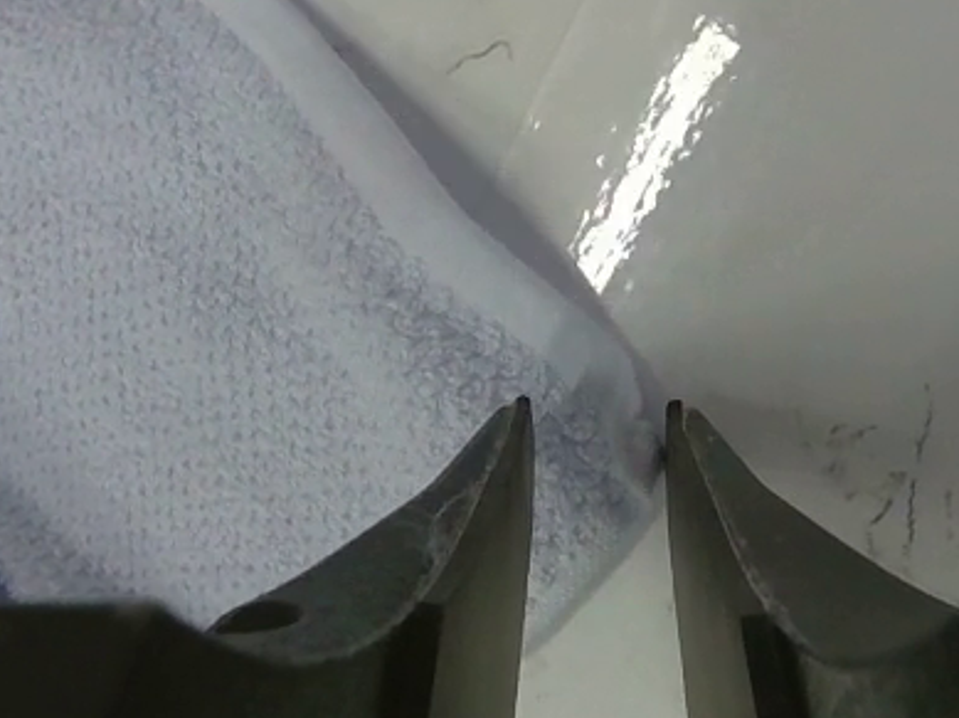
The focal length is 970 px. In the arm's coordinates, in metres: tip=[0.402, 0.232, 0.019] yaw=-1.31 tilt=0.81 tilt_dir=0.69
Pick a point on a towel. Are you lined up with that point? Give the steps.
Towel: at (166, 321)
Where the gripper would land if lowered straight down: (607, 429)
Error right in the picture ≈ -0.098 m
Error up in the picture ≈ 0.011 m
Picture right, in the arm's axes = (cos(yaw), sin(yaw)) = (cos(-1.31), sin(-1.31)) = (0.258, -0.966)
Picture up, in the arm's axes = (-sin(yaw), cos(yaw)) = (0.966, 0.258)
Move = error right × picture right + error up × picture up = -0.098 × (0.258, -0.966) + 0.011 × (0.966, 0.258) = (-0.015, 0.098) m
Goal = tip + move = (0.402, 0.232) + (-0.015, 0.098) = (0.387, 0.330) m
Length of the move = √((-0.015)² + 0.098²) = 0.099 m
Lined up (within 0.02 m)? 0.099 ≥ 0.02, so no
